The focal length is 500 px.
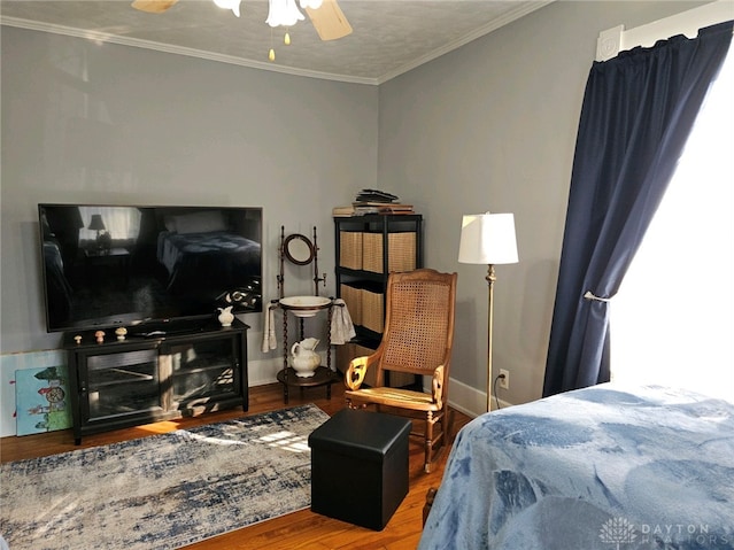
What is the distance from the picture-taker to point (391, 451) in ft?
7.36

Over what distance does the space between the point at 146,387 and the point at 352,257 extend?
1793mm

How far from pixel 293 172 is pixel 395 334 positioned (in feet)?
5.57

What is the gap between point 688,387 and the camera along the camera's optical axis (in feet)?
6.31

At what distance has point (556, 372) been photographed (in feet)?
8.76

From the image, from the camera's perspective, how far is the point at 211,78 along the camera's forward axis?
12.4 feet

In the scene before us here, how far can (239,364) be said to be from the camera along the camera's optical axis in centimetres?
360

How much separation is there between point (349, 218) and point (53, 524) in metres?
2.74

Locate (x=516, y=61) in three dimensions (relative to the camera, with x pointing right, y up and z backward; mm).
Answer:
(902, 1290, -3030)

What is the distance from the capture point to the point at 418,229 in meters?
3.89

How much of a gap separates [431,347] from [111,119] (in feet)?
8.80

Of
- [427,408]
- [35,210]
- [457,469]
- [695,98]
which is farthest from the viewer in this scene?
[35,210]

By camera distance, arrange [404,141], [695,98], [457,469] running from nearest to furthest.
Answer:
[457,469] → [695,98] → [404,141]

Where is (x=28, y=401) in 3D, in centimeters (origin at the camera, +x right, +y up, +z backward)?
(-220, -82, -326)

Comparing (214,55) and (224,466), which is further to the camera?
(214,55)

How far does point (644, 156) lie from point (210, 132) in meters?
2.94

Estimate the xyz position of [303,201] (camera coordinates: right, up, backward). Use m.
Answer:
(-0.53, 0.62, -4.24)

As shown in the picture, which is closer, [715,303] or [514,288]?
[715,303]

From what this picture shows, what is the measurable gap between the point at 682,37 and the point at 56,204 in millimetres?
3390

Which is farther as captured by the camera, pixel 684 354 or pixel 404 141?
pixel 404 141

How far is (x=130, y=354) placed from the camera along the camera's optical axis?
10.7ft

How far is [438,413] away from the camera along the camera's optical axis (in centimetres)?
293

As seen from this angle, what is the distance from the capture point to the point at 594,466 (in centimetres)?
131
